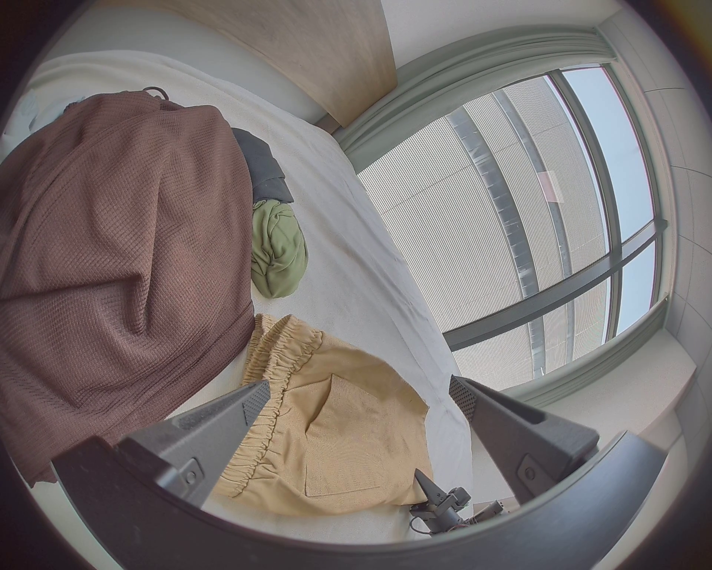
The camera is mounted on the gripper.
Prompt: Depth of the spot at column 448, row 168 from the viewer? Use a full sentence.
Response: The distance between the lens and the spot at column 448, row 168 is 94.9 cm.

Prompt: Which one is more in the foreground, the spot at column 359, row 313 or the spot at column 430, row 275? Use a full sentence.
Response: Measured from the camera, the closer of the spot at column 359, row 313 and the spot at column 430, row 275 is the spot at column 359, row 313.

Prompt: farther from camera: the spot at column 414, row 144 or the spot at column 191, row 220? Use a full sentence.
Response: As for the spot at column 414, row 144 and the spot at column 191, row 220, the farther away is the spot at column 414, row 144.

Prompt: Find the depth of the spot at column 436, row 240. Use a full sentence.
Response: The z-distance from the camera to the spot at column 436, row 240 is 115.4 cm.

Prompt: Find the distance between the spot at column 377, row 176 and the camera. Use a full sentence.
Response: The distance between the lens and the spot at column 377, row 176 is 106.0 cm.

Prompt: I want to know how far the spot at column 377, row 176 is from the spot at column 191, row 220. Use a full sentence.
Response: From the spot at column 377, row 176 to the spot at column 191, row 220 it is 115.0 cm.

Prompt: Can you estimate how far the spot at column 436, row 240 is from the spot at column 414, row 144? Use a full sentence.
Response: Measured point to point, the spot at column 414, row 144 and the spot at column 436, row 240 are 59.8 cm apart.

